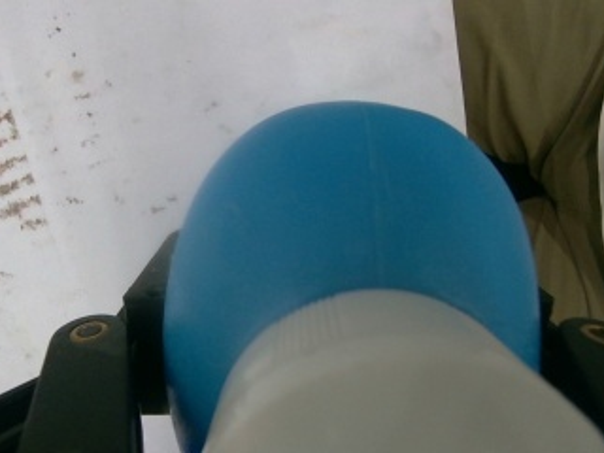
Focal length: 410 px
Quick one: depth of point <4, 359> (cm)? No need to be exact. 23 centimetres
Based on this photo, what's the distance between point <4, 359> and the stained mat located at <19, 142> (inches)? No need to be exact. 5 inches
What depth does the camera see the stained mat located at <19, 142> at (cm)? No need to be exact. 20 centimetres
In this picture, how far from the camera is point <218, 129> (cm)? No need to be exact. 21 centimetres
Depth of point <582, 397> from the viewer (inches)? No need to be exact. 3 inches
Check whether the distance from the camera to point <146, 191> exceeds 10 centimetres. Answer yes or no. yes
